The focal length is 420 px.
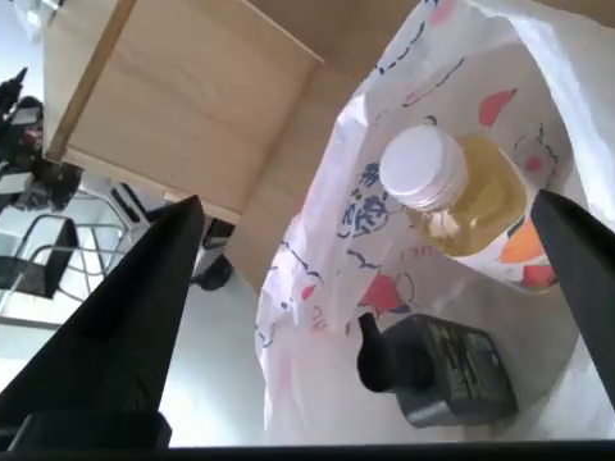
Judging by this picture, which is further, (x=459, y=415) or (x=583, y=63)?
(x=459, y=415)

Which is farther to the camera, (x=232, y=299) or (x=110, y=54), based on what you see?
(x=232, y=299)

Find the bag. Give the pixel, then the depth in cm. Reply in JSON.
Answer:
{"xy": [308, 295], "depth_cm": 27.3}

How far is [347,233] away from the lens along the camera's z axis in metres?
0.32

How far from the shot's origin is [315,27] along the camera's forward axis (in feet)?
1.90

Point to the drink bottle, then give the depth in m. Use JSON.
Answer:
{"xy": [463, 199], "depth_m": 0.205}

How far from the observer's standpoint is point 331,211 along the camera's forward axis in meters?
0.24

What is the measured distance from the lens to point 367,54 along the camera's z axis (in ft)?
1.84

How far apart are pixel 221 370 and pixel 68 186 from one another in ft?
3.10

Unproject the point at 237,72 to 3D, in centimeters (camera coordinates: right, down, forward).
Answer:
(-9.6, -22.0, 58.9)

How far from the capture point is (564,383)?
0.789 feet

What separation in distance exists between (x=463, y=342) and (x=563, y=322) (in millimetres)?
75

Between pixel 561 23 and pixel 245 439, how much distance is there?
1.67 metres

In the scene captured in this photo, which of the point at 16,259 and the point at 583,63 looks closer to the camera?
the point at 583,63

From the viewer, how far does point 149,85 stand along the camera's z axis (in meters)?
0.55

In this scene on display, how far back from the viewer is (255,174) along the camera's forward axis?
0.67 m

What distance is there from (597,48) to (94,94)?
1.778 feet

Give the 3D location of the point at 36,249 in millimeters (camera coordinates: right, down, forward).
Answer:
(-1714, 118, 2758)

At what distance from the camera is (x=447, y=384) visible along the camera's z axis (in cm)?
24.3
